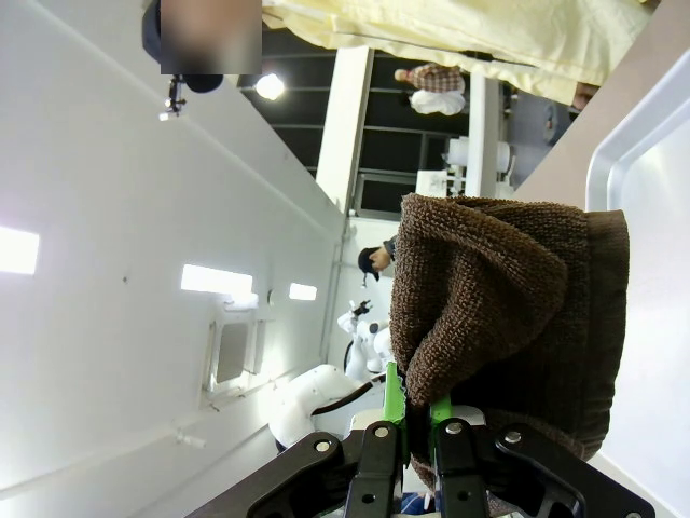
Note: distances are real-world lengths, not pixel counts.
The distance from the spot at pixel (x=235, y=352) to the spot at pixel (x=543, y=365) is 341 cm.
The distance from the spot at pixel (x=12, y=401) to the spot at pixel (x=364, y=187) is 567 cm.
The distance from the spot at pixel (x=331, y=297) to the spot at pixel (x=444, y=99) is 337 cm.
